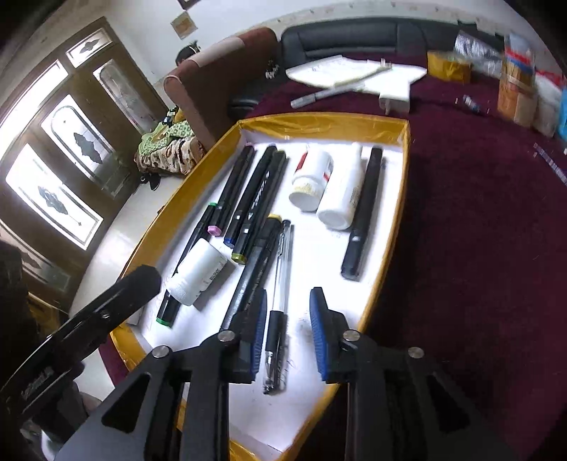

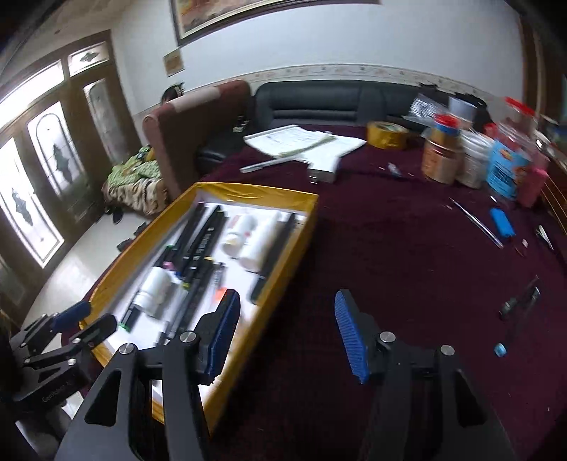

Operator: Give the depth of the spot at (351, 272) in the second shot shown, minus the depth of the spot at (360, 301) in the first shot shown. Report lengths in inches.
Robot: 4.0
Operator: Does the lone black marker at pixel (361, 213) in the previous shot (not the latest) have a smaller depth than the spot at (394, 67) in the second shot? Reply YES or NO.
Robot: YES
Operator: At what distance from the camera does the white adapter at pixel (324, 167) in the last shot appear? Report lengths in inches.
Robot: 15.2
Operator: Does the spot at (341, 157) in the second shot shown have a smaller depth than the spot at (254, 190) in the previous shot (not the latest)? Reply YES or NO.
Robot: NO
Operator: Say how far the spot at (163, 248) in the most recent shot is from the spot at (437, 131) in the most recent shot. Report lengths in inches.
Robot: 21.2
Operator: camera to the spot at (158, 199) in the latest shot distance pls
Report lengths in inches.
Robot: 56.7
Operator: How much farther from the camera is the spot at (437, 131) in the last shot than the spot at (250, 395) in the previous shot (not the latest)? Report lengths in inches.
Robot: 6.7
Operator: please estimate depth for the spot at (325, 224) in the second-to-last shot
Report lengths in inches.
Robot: 7.2
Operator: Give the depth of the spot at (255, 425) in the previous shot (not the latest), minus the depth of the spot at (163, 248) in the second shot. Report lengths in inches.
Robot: -7.8
